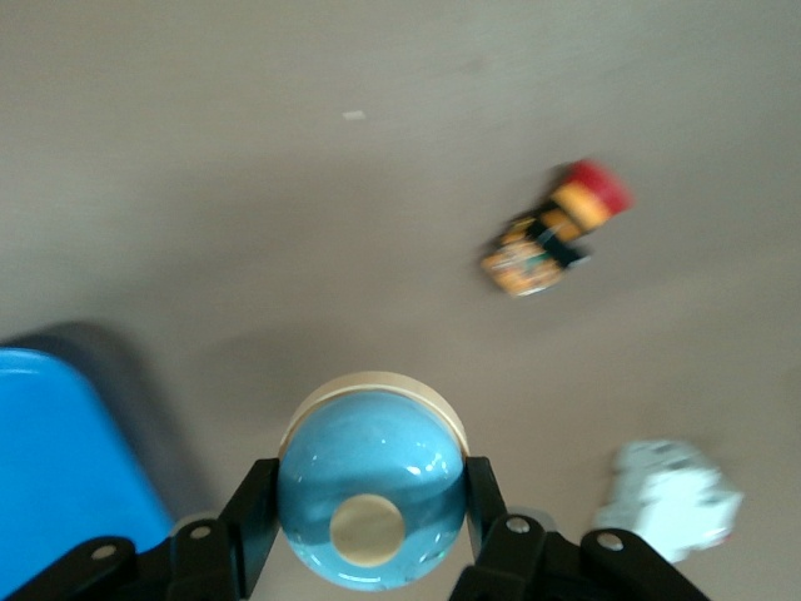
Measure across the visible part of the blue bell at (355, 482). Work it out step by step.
Physical size ~ 5.5 cm
Endpoints: (278, 481), (465, 485)
Size in the image = sqrt((465 - 278)**2 + (485 - 481)**2) = 187 px
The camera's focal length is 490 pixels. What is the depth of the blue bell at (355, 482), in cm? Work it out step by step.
Depth = focal length * physical size / size in the image = 490 * 5.5 / 187 = 14.4 cm
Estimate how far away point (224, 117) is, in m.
0.253
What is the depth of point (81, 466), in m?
0.307
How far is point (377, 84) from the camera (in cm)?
25.4
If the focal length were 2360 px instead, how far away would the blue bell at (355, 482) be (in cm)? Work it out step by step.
Depth = focal length * physical size / size in the image = 2360 * 5.5 / 187 = 69.4 cm
